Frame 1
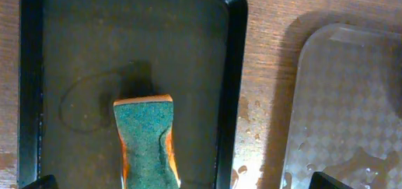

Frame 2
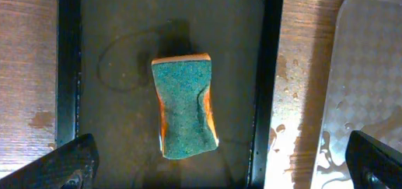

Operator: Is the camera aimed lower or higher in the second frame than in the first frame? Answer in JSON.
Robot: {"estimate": "lower"}
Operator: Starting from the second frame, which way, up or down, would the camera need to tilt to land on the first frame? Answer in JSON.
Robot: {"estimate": "up"}
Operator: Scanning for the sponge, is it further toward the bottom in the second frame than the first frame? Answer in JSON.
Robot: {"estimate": "no"}
